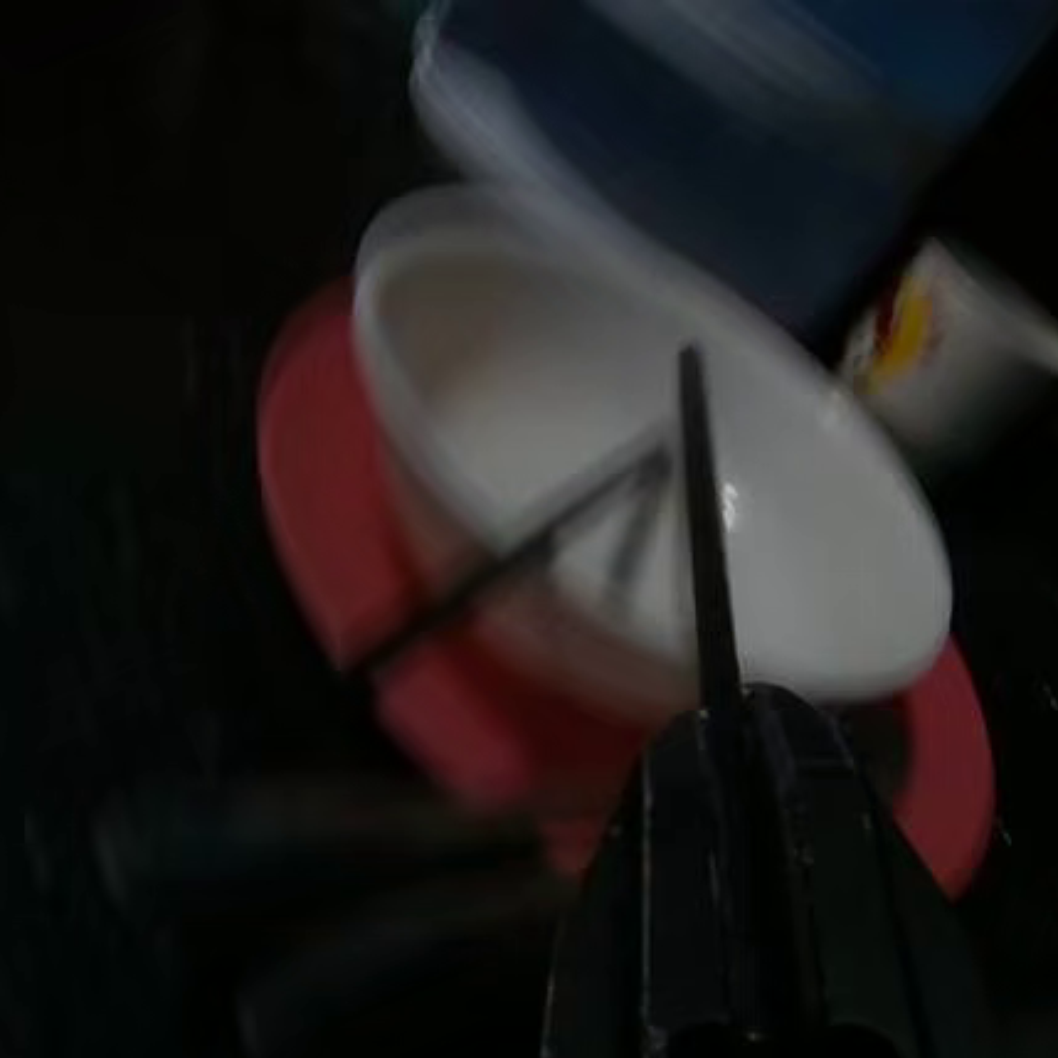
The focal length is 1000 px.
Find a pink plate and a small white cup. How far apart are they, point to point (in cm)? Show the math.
Pink plate: at (326, 516), depth ≈ 19.8 cm
Small white cup: at (965, 344), depth ≈ 40.7 cm
Offset in the image plane ≈ 20.8 cm
Depth offset = 40.7 - 19.8 = 20.9 cm
Distance = √(offset in the image plane² + depth offset²) = √(20.8² + 20.9²) = 29.5 cm
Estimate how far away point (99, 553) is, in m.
0.180
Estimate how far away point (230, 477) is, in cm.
21.1
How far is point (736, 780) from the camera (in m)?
0.085
